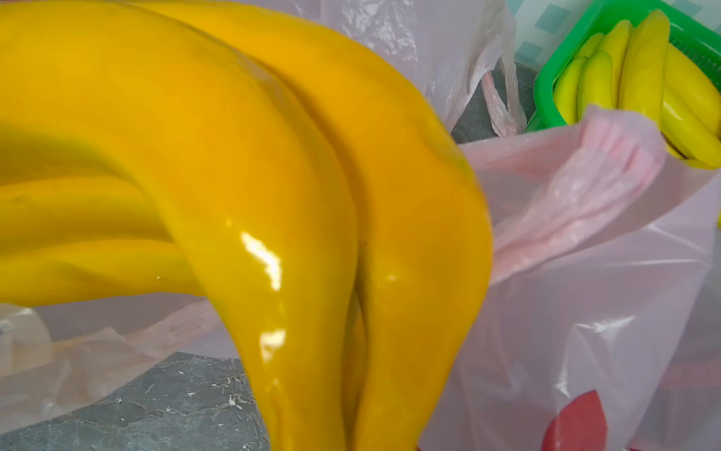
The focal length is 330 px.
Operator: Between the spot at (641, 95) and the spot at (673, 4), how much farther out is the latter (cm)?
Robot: 9 centimetres
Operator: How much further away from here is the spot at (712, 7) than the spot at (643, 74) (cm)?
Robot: 8 centimetres
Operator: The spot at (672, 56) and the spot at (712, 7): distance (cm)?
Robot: 11 centimetres
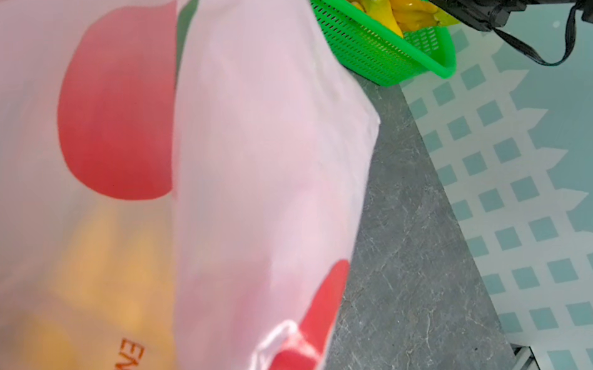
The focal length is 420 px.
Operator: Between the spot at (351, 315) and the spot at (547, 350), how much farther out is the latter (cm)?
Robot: 26 centimetres
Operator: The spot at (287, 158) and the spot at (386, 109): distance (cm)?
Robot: 64 centimetres
